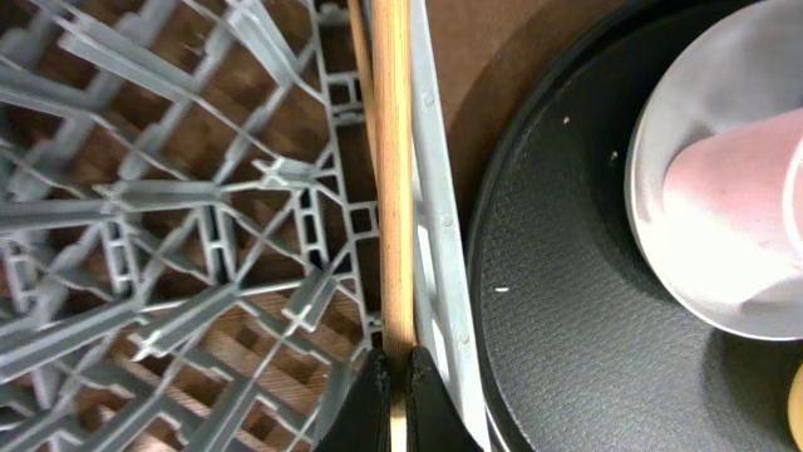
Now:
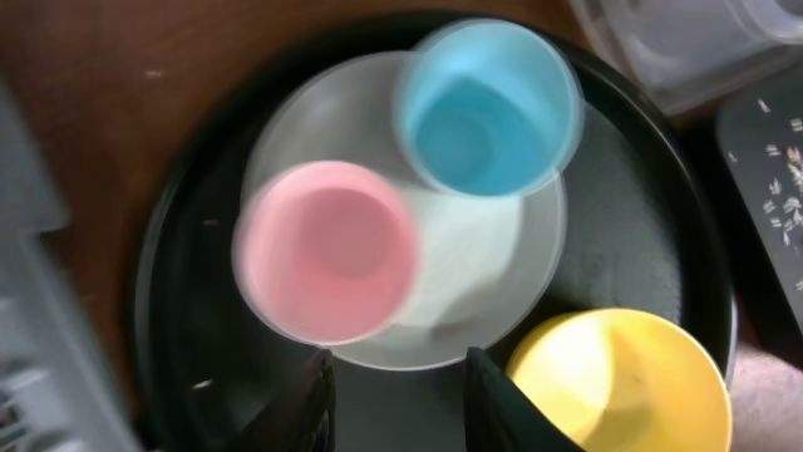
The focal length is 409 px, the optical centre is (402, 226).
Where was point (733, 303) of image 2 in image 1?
out of view
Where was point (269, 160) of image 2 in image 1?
[669, 76]
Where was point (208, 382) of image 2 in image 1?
[507, 289]
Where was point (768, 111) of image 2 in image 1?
out of view
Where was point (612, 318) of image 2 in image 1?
out of view
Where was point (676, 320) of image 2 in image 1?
out of view
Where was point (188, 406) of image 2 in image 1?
[482, 307]
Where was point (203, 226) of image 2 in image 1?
[561, 123]
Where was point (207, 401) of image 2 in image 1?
[499, 308]
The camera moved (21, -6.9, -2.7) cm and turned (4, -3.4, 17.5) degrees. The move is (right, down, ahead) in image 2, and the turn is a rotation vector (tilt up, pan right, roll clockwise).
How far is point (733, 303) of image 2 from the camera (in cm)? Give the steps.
In image 1: out of view, so can't triangulate
Depth by eye ≈ 24.6 cm
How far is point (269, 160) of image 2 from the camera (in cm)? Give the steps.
In image 1: (669, 76)
Lens distortion: small
Without the rotation = (669, 76) rotated by (-4, 3.4, -17.5) degrees = (641, 26)
Parallax in x = 641 − 269 = 372 px
Pixels from centre = 641 − 402 = 239 px
Depth = (focal length × move right − pixels from centre × move ahead) / parallax = (409 × 21 − 239 × (-2.7)) / 372 = (8589 − (-645.3)) / 372 = 9234.3 / 372 = 24.8 cm
